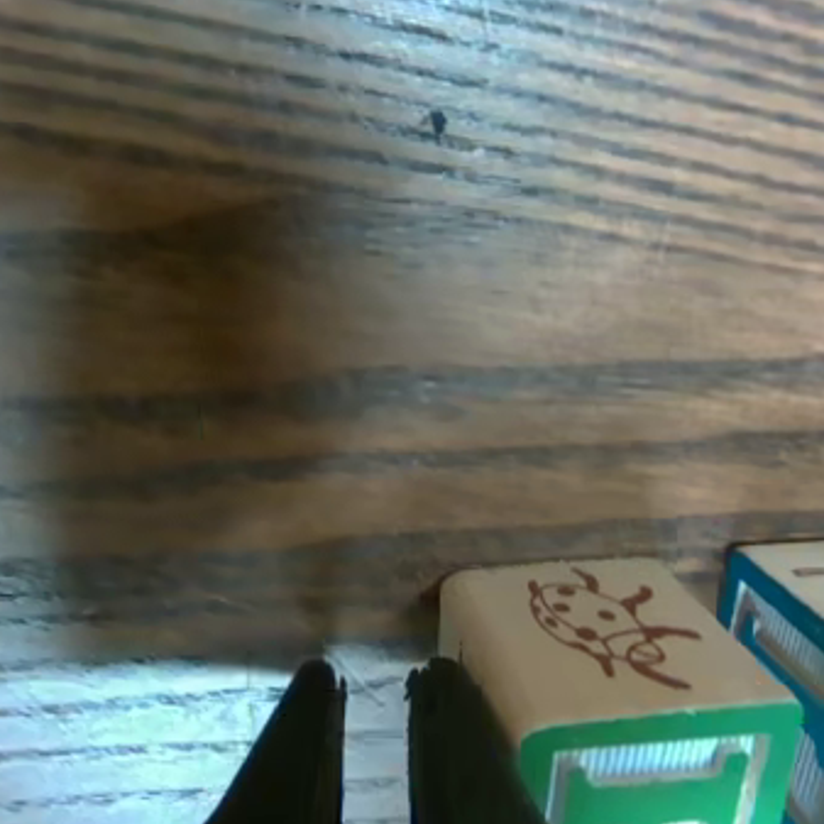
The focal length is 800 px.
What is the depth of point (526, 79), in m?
0.084
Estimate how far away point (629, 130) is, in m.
0.087
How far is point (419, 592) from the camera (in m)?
0.102
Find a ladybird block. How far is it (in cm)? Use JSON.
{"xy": [649, 722], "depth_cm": 7.6}
